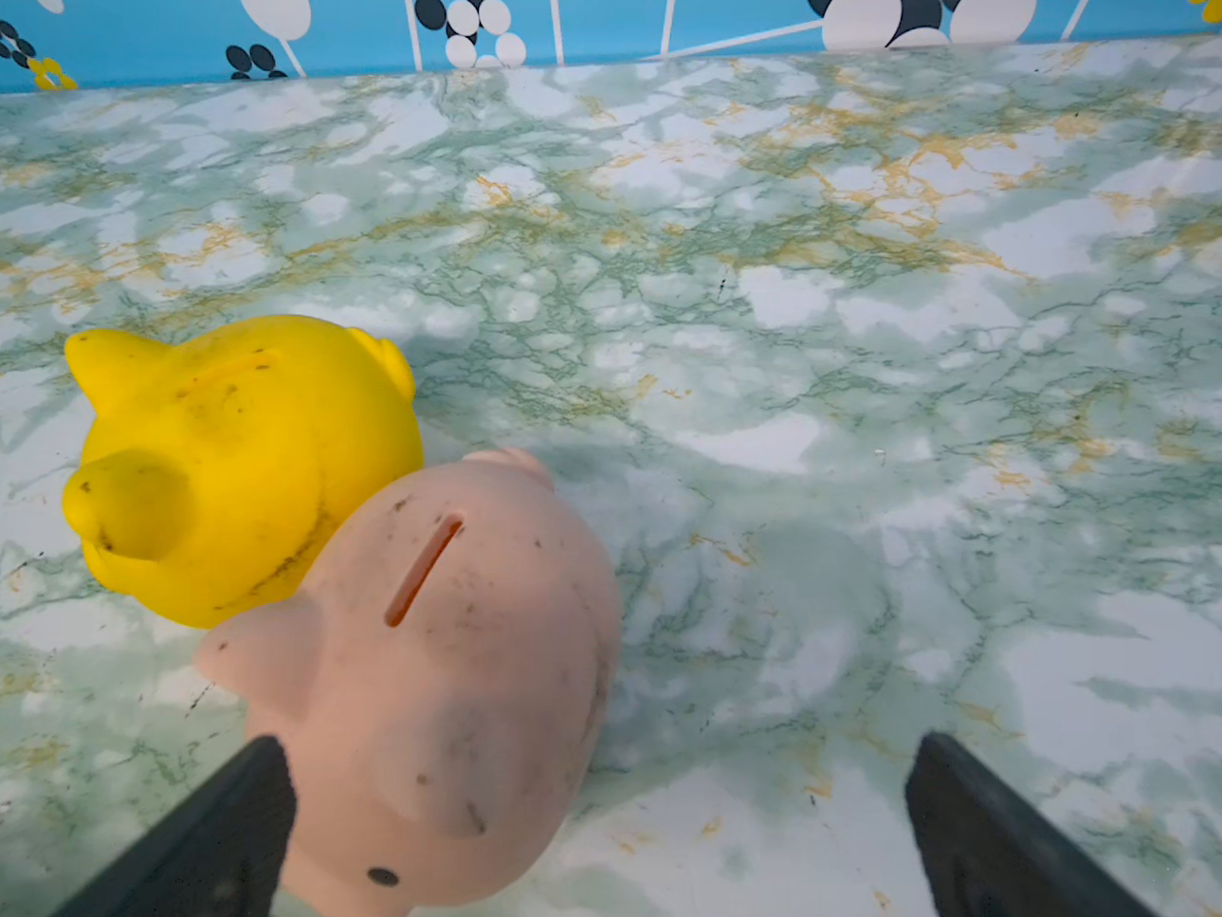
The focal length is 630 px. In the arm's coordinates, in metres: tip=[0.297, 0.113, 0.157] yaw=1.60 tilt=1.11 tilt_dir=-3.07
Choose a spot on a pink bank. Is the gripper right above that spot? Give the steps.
Pink bank: at (455, 669)
Going straight down, the gripper lands at: (622, 855)
Gap right in the image: about -0.034 m
Gap up in the image: about 0.027 m
Image right, in the arm's axes = (cos(yaw), sin(yaw)) = (cos(1.60), sin(1.60)) = (-0.029, 1.000)
Image up, in the arm's axes = (-sin(yaw), cos(yaw)) = (-1.000, -0.029)
Move = gap right * image right + gap up * image up = -0.034 * (-0.029, 1.000) + 0.027 * (-1.000, -0.029) = (-0.026, -0.035) m
Target = tip + move = (0.297, 0.113) + (-0.026, -0.035) = (0.271, 0.078) m
Distance to move = sqrt((-0.026)^2 + (-0.035)^2) = 0.044 m
Lined up (within 0.02 m)? 0.044 >= 0.02, so no
